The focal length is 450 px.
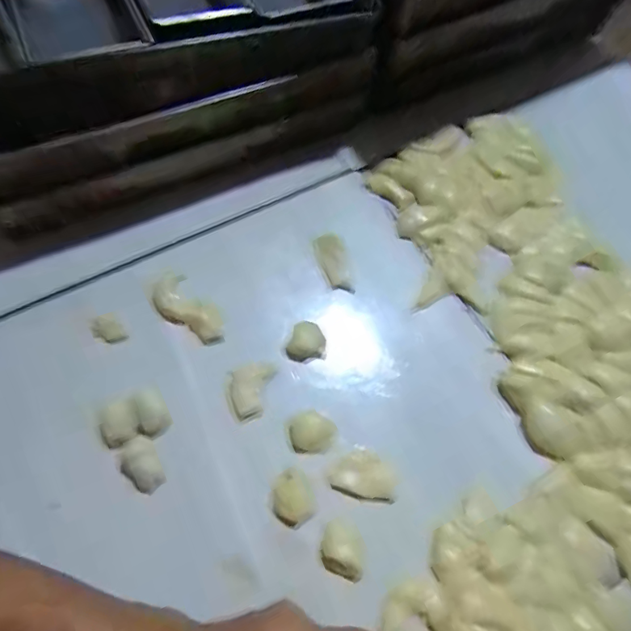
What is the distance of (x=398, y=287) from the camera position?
1.658ft

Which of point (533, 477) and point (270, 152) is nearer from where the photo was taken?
point (533, 477)

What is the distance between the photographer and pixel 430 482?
1.389 ft

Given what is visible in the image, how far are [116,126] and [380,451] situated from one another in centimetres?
40.1

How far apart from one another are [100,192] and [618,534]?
621 millimetres

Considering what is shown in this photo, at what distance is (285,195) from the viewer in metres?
0.560

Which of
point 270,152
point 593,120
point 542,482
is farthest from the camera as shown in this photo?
point 593,120

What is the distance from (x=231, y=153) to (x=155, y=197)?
10.6cm

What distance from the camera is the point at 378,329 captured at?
48.7cm

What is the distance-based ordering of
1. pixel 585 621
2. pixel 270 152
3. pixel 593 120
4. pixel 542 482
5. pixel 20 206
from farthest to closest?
1. pixel 593 120
2. pixel 270 152
3. pixel 20 206
4. pixel 542 482
5. pixel 585 621

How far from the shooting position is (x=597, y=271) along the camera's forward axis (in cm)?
51.8

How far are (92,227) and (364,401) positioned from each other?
0.380 metres

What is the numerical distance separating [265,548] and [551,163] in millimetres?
588

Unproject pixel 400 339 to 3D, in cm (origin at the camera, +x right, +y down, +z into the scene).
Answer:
(9.3, 2.6, 48.4)

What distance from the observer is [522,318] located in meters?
0.489

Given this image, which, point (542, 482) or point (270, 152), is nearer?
point (542, 482)

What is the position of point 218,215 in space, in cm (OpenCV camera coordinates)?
(-11.6, -11.9, 53.5)

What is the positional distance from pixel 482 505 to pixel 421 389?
11.9 cm

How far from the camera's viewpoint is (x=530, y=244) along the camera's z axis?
20.97 inches

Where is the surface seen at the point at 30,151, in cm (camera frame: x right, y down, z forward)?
(-26.8, -15.4, 41.9)

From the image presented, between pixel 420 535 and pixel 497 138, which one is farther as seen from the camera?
pixel 497 138

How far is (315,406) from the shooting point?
17.39 inches

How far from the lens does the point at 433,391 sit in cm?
46.0
